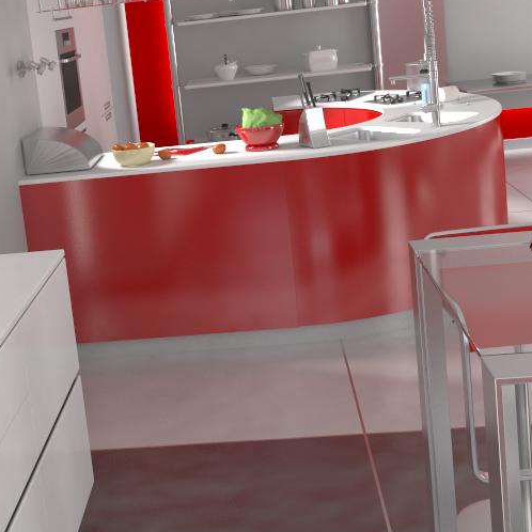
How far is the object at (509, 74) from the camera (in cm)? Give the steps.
Edges: (491, 75), (526, 75)
Real span ≈ 27.5 cm
Span in pixels = 526 - 491 = 35 px
Focal length ≈ 950 px
Depth = focal length * real span / span in pixels = 950 * 27.5 / 35 = 746.4 cm
